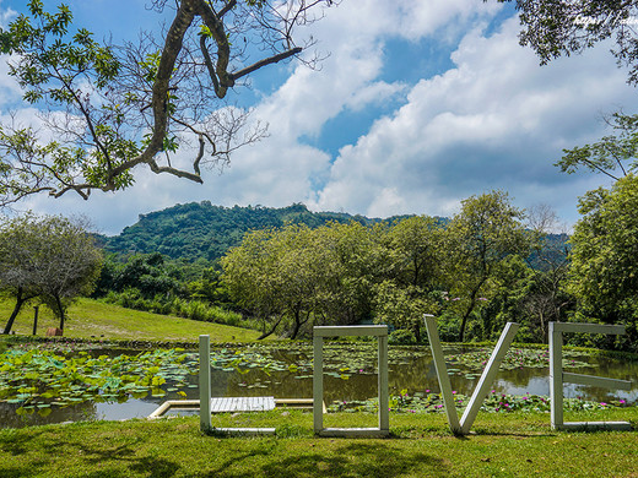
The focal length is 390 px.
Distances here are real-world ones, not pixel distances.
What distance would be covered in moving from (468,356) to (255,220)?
66947 mm

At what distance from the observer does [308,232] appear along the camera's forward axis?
2292 centimetres

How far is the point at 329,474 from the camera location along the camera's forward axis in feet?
9.88

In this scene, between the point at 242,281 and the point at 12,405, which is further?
the point at 242,281

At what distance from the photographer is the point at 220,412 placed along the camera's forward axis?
19.1ft

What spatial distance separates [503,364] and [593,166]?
40.2ft

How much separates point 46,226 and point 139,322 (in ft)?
27.8

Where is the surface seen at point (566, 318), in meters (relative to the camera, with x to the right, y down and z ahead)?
(13.37, 4.29, 20.94)

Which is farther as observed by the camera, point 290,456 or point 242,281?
point 242,281

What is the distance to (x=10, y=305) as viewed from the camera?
2537cm

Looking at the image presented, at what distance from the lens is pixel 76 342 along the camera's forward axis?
15.8 meters

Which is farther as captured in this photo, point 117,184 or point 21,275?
point 21,275

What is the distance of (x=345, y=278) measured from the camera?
66.2 feet

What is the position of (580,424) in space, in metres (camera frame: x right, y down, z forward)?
(2.87, 2.03, 4.23)

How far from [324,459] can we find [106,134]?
5.45 m

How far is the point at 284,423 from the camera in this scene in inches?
178

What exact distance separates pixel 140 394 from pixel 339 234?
16.7 meters

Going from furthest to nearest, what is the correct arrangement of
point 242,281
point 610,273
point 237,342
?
point 242,281, point 237,342, point 610,273

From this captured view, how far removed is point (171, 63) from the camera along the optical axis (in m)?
4.00

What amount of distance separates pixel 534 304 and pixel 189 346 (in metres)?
17.9

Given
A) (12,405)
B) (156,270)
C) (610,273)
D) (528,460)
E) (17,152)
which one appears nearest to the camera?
(528,460)

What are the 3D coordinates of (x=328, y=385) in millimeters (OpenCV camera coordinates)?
(201, 3160, 8403)

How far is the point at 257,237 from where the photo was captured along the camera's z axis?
22.6 meters
